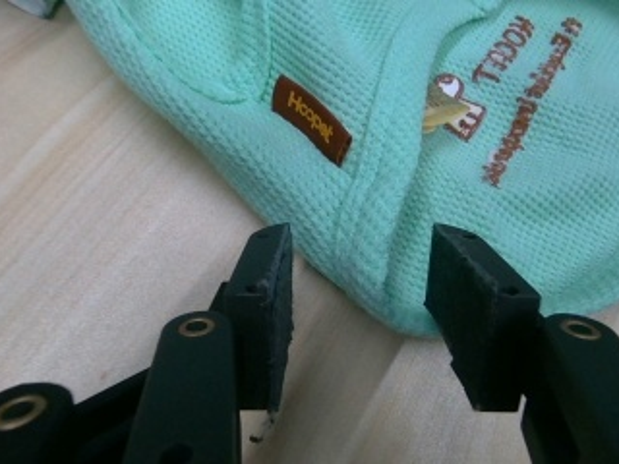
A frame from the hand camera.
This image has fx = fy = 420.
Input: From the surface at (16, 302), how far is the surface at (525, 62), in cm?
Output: ~18.6cm.
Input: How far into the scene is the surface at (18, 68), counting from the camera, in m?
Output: ~0.136m.
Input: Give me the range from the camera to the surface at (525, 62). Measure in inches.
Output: ~6.2in.
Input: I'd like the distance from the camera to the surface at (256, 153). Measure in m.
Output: ~0.119m.
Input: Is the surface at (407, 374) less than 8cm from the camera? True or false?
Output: False.
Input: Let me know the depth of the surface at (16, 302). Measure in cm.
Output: ~11.2cm.
